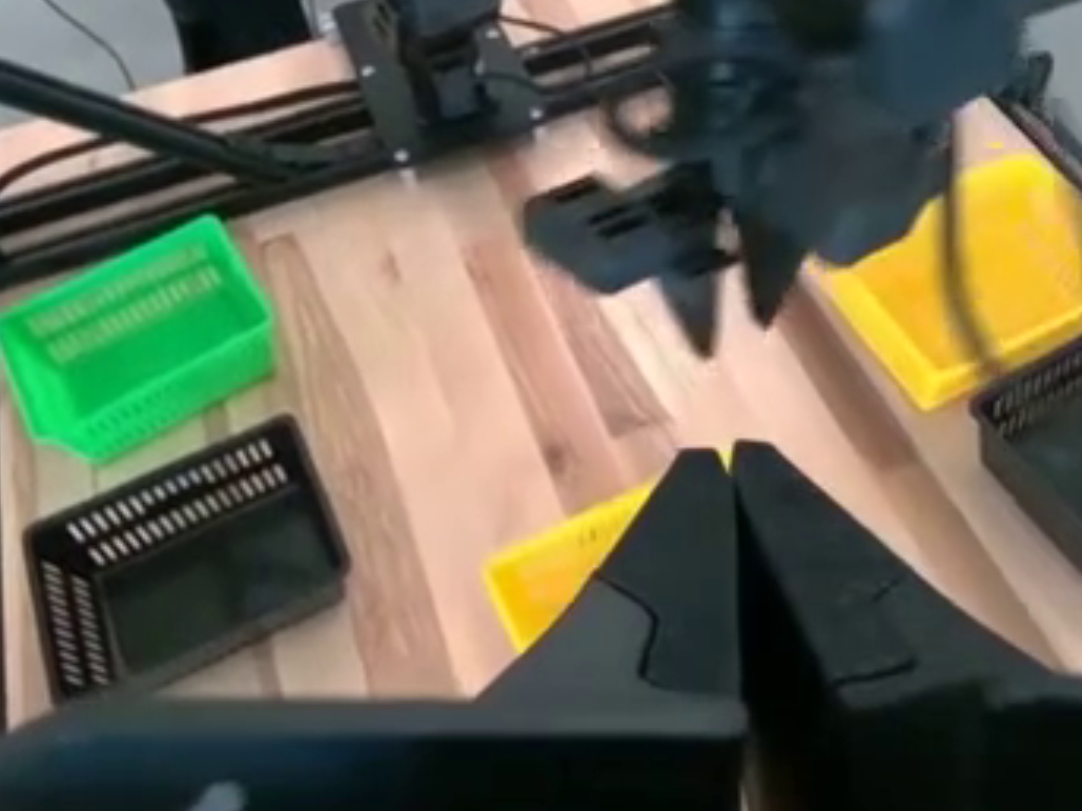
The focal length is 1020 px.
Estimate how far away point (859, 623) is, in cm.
6.6
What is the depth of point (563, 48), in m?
0.846
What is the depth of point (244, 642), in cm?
55.2
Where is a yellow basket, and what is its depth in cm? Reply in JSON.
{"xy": [1029, 285], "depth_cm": 63.4}
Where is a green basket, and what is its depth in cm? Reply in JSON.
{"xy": [140, 342], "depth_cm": 70.2}
